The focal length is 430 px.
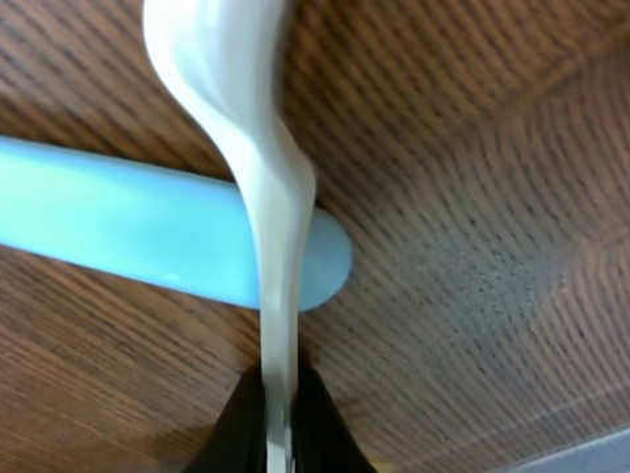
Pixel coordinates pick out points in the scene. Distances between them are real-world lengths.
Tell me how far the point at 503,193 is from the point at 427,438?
0.072 meters

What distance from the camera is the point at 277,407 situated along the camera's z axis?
0.085 meters

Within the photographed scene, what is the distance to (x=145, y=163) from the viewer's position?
65 mm

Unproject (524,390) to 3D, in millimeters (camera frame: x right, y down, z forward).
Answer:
(52, 38, 109)

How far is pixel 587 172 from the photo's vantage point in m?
0.077

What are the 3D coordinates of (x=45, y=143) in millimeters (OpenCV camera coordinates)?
(-41, -14, 61)

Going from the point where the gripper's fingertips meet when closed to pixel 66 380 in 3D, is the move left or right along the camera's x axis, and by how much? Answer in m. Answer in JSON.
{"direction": "left", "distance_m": 0.048}

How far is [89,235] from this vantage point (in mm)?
65

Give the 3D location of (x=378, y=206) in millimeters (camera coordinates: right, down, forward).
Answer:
(11, -5, 75)

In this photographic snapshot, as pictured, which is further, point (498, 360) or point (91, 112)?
point (498, 360)

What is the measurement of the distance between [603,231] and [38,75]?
0.100m

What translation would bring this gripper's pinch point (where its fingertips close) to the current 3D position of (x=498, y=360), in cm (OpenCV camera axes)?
(5.0, -0.5, 0.6)

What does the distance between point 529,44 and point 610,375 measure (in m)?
0.087

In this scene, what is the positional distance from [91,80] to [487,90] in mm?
59

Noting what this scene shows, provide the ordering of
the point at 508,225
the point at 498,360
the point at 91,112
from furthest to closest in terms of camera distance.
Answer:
the point at 498,360, the point at 508,225, the point at 91,112

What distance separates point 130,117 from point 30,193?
0.062ft

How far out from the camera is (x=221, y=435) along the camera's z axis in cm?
6.3

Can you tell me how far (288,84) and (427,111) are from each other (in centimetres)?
2.2

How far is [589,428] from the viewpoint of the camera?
121 millimetres

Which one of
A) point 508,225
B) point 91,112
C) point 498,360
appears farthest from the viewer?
point 498,360

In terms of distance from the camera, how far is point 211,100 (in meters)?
0.059

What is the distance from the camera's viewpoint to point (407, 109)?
0.067 meters

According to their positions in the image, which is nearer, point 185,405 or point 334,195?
point 334,195

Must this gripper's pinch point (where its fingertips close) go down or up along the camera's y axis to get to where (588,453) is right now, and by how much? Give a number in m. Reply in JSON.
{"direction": "down", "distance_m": 0.029}

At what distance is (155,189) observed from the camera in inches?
2.48

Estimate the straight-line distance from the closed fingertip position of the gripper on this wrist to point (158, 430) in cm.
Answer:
3.5

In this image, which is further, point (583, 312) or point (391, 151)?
point (583, 312)
